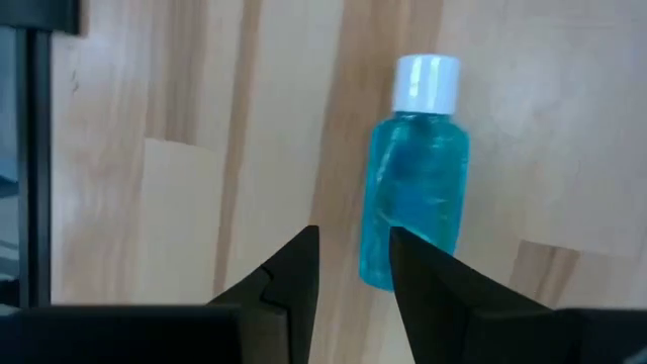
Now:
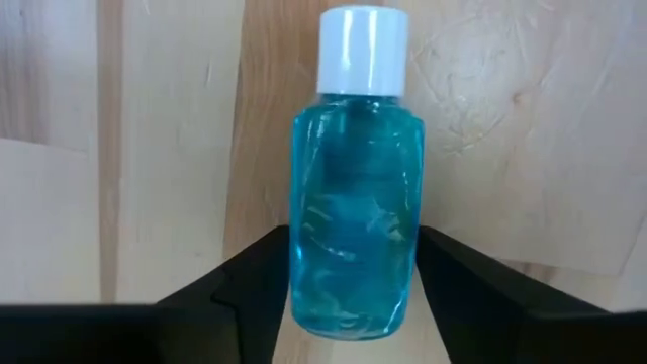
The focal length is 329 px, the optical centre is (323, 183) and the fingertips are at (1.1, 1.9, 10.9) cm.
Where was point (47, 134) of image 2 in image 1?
[195, 139]
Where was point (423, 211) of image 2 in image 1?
[466, 200]
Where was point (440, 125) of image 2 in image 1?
[481, 134]
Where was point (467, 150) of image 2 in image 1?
[502, 151]
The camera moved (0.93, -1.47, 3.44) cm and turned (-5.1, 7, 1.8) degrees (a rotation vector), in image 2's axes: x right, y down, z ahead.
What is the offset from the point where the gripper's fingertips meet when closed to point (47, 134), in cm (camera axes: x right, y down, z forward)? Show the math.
Match in image 1: (195, 139)
Lens distortion: small
With the camera's turn undone = (195, 139) rotated by (5.1, -7, -1.8) degrees = (142, 110)
Parallax in x = 142 − 47 = 95 px
Pixels from centre = 142 − 323 = -181 px
Depth = (focal length × move right − pixels from centre × move ahead) / parallax = (329 × 0.93 − (-181) × 3.44) / 95 = (305.97 − (-622.64)) / 95 = 928.61 / 95 = 9.8 cm
Right of the camera = (x − centre x) × depth / focal length = (47 − 323) × 9.8 / 329 = -8.2 cm
Down from the camera = (y − centre y) × depth / focal length = (134 − 183) × 9.8 / 329 = -1.5 cm
From the fingertips = (right, down, depth) − fingertips = (-8.2, -1.5, 9.8) − (1.1, 1.9, 10.9) = (-9.3, -3.4, -1.1) cm
Between the fingers? no
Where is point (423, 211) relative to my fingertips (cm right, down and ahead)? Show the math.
Match in image 1: (466, 200)
Lens distortion: small
With the camera's turn undone = (466, 200) rotated by (5.1, -7, -1.8) degrees = (420, 167)
Parallax in y = 167 − 211 = -44 px
Pixels from centre = 167 − 183 = -16 px
Depth = (focal length × move down − pixels from centre × move ahead) / parallax = (329 × (-1.47) − (-16) × 3.44) / (-44) = (-483.63 − (-55.04)) / (-44) = -428.59 / (-44) = 9.7 cm
Right of the camera = (x − centre x) × depth / focal length = (423 − 323) × 9.7 / 329 = 2.9 cm
Down from the camera = (y − centre y) × depth / focal length = (211 − 183) × 9.7 / 329 = 0.8 cm
From the fingertips = (right, down, depth) − fingertips = (2.9, 0.8, 9.7) − (1.1, 1.9, 10.9) = (1.8, -1.1, -1.2) cm
Between the fingers? maybe
